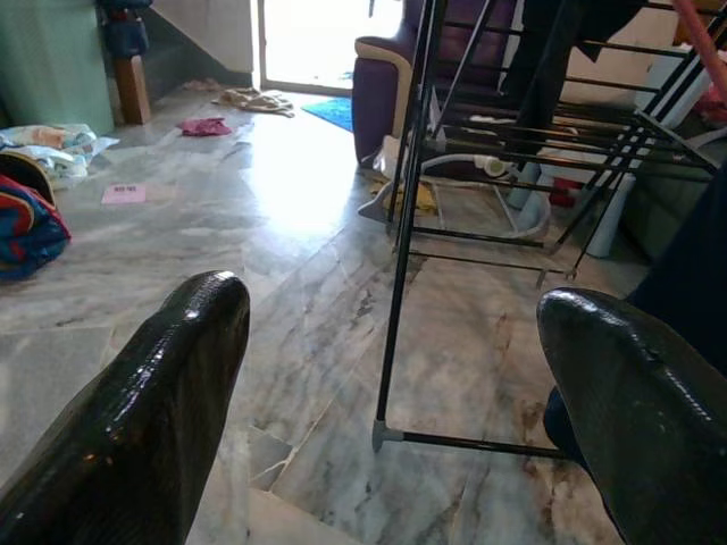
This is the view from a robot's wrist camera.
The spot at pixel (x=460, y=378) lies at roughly 1.02 m from the camera.
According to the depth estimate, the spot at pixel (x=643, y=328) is 0.07 m from the camera.
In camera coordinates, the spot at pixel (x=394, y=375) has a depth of 1.01 m.
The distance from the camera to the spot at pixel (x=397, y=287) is 0.78 m.
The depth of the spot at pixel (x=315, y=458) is 0.84 m.
